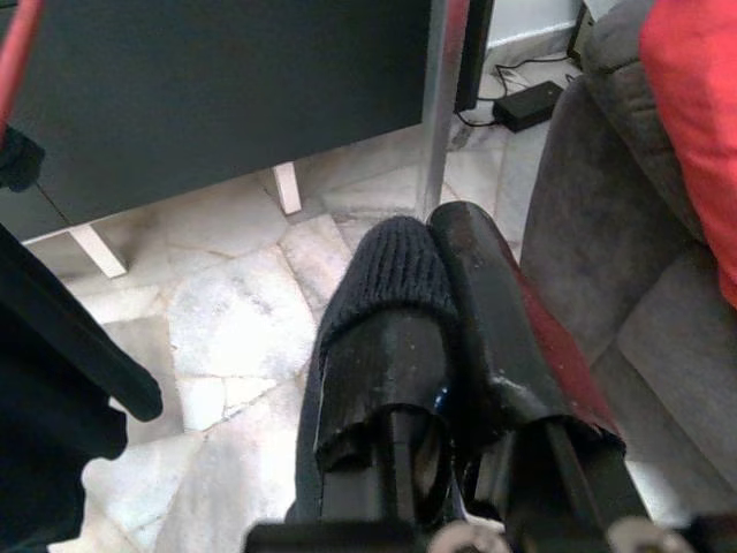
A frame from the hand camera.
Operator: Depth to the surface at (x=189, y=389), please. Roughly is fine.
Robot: 0.81 m
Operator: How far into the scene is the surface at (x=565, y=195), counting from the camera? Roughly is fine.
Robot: 0.59 m
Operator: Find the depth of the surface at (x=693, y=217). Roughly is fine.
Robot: 0.41 m
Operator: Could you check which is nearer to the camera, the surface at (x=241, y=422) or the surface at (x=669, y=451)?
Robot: The surface at (x=669, y=451)
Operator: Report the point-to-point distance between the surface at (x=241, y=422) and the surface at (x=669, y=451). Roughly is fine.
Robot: 0.61 m
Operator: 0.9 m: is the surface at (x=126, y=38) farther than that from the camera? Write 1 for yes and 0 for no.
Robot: 0
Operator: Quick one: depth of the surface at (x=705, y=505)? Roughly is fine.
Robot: 0.54 m
